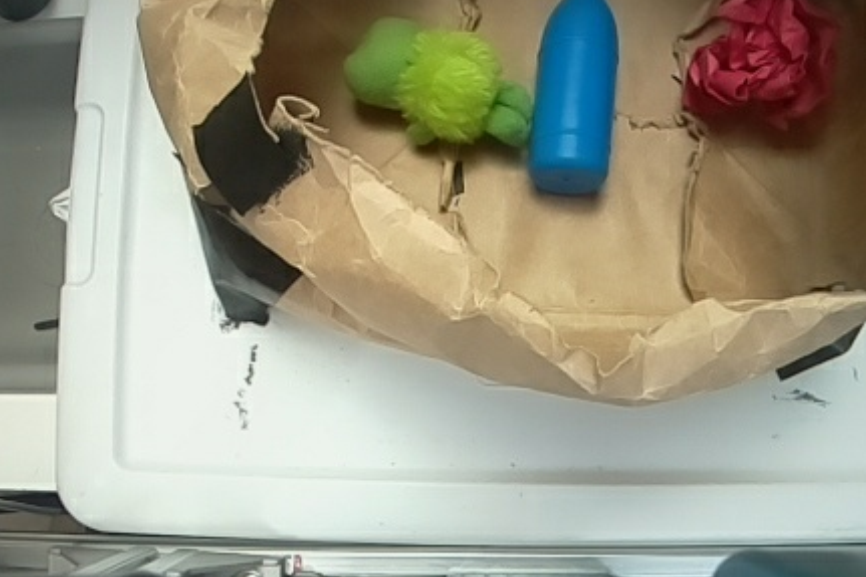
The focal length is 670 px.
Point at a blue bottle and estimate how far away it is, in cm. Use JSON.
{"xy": [573, 67], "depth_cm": 26.1}
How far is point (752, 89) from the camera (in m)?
0.248
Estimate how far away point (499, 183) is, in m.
0.279
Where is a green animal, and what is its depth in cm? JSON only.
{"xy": [439, 83], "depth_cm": 24.5}
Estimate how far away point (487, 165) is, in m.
0.280
